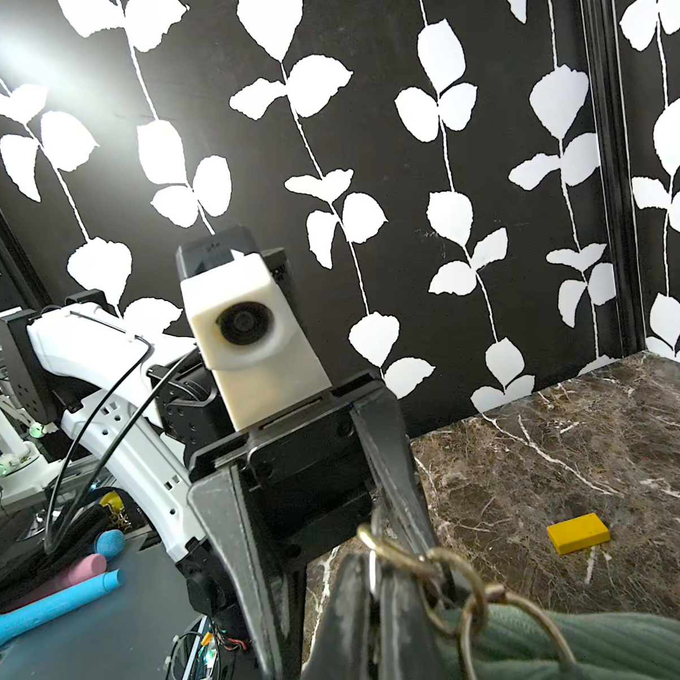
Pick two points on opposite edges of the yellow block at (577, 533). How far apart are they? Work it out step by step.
True size ≈ 6.3 cm
Edges: (551, 542), (605, 525)
Size in pixels = √((605 − 551)² + (542 − 525)²) = 57 px
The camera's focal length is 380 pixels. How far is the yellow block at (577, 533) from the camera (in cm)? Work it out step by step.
Distance from the camera = focal length × true size ÷ size in pixels = 380 × 6.3 ÷ 57 = 42.0 cm
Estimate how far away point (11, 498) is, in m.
1.023
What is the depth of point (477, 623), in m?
0.099
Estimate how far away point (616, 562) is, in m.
0.407
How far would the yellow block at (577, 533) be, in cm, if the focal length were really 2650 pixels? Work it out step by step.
Distance from the camera = focal length × true size ÷ size in pixels = 2650 × 6.3 ÷ 57 = 292.9 cm
